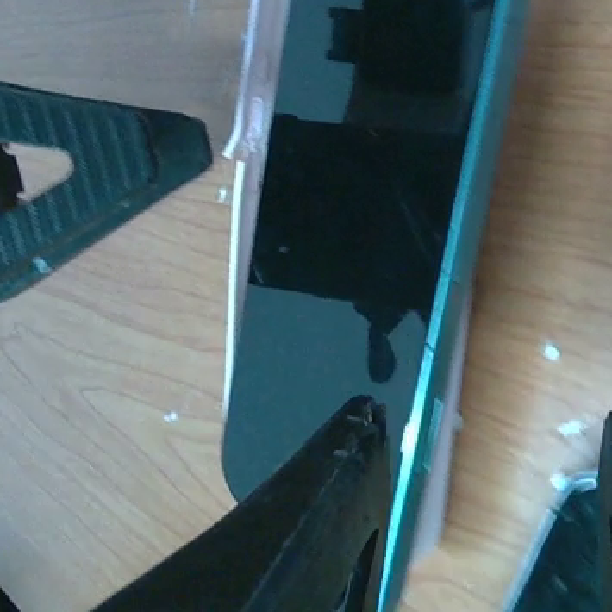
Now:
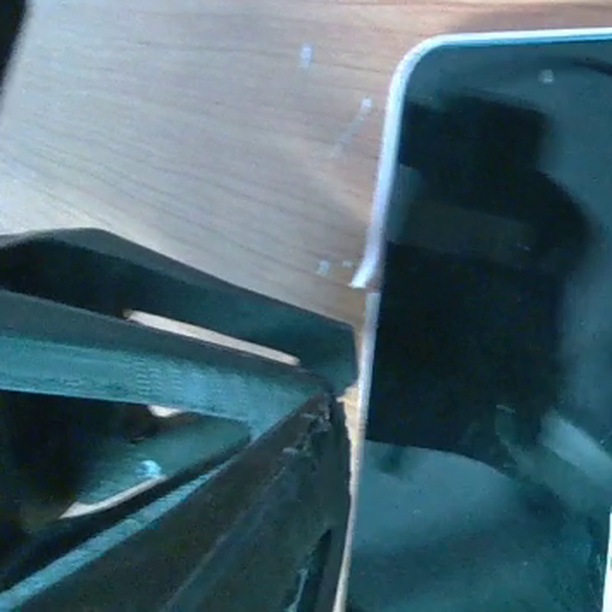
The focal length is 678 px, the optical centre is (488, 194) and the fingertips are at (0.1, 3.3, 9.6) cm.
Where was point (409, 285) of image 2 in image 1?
[286, 162]
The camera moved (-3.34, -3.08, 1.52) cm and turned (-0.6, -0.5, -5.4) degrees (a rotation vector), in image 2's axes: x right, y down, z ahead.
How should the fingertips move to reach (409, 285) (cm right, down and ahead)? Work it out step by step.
Same point in image 1: (286, 162)
Lens distortion: small
Corrected for the turn = (286, 162) rotated by (0.6, 0.5, 5.4) degrees = (297, 136)
Shift in y = 136 − 285 = -149 px
Pixels from centre = 136 − 194 = -58 px
Depth = (focal length × move down − pixels from centre × move ahead) ÷ shift = (678 × (-3.08) − (-58) × 1.52) ÷ (-149) = (-2088.24 − (-88.16)) ÷ (-149) = -2000.08 ÷ (-149) = 13.4 cm
Right of the camera = (x − centre x) × depth ÷ focal length = (409 − 488) × 13.4 ÷ 678 = -1.6 cm
Down from the camera = (y − centre y) × depth ÷ focal length = (285 − 194) × 13.4 ÷ 678 = 1.8 cm
From the fingertips = (right, down, depth) − fingertips = (-1.6, 1.8, 13.4) − (0.1, 3.3, 9.6) = (-1.7, -1.5, 3.8) cm
Between the fingers? no
